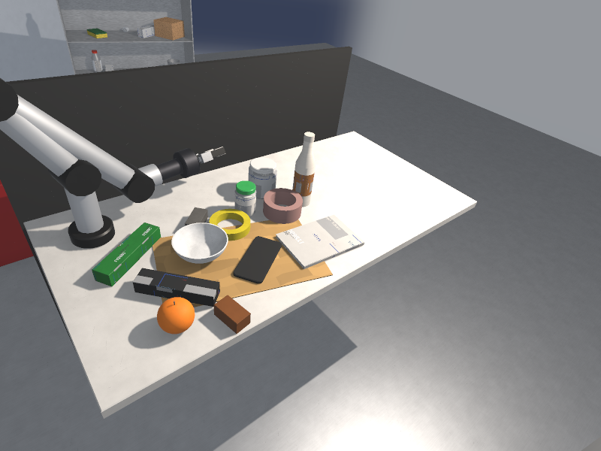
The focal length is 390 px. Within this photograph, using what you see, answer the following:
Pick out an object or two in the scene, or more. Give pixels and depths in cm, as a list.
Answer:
- box (176, 286): 85.0 cm
- bottle (305, 170): 111.8 cm
- jar (263, 175): 115.3 cm

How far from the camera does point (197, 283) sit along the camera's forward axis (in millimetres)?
865

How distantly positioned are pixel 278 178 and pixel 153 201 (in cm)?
40.9

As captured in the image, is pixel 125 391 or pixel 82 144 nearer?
pixel 125 391

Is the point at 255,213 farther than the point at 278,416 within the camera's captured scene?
No

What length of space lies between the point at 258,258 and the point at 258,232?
11.2 centimetres

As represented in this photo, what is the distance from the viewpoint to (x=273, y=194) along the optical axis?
115.4 cm

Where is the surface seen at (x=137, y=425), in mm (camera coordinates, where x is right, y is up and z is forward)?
(-638, -785, 1510)

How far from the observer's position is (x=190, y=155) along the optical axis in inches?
43.34

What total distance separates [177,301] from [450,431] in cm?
142.0

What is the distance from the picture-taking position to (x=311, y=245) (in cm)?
104.5

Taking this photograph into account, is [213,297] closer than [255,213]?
Yes

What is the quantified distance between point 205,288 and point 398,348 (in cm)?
136.4

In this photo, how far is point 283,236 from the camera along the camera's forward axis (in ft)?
3.48

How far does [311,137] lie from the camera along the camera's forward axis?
1.07m

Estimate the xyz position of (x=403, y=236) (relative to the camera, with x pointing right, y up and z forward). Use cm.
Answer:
(30.4, -3.2, 114.2)

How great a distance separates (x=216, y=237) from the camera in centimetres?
101.1

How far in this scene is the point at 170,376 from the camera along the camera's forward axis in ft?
2.43
